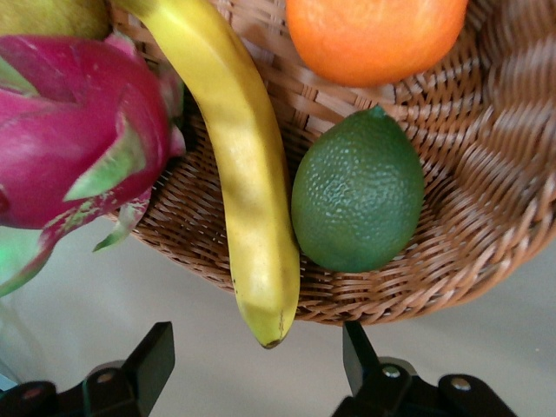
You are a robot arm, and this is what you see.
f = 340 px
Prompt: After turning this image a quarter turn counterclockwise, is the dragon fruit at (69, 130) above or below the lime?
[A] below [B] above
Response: A

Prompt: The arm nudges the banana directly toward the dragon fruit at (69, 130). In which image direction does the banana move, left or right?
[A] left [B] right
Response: A

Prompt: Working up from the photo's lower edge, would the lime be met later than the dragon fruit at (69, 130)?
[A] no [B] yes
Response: A

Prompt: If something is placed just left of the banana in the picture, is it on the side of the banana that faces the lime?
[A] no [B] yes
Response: A

